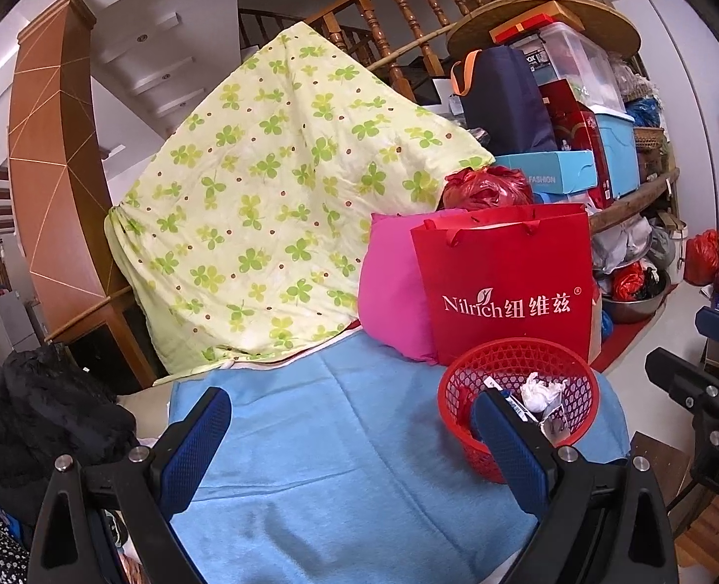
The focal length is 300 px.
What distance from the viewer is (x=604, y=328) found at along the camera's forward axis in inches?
38.47

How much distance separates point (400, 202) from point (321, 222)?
1.292 feet

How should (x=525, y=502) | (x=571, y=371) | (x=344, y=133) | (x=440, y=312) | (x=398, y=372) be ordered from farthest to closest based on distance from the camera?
(x=344, y=133)
(x=398, y=372)
(x=440, y=312)
(x=571, y=371)
(x=525, y=502)

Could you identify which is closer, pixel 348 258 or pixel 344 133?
pixel 344 133

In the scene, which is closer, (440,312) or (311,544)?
(311,544)

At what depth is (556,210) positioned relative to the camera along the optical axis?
45.7cm

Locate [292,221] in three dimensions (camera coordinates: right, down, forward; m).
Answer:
(-0.266, -0.287, 1.175)

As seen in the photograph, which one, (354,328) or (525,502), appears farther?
(354,328)

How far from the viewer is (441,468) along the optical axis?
0.414 metres

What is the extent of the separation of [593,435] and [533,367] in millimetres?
175

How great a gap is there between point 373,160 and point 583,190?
63.7 centimetres

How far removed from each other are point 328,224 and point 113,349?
100.4cm

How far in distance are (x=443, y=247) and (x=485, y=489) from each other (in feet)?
1.346

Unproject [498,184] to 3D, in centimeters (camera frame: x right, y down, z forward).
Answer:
(31.5, -24.3, 59.9)

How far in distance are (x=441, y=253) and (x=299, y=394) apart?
503mm

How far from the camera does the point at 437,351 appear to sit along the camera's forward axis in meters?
0.675

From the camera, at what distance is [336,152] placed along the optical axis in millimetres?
943

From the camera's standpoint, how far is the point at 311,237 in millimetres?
1195

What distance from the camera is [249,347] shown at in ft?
3.370

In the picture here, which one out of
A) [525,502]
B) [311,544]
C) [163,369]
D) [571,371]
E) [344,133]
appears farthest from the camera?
[163,369]

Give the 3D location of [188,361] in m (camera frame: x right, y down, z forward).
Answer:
(-0.731, 0.290, 1.114)

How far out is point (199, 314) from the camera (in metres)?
1.006

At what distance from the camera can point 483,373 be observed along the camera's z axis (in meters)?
0.473
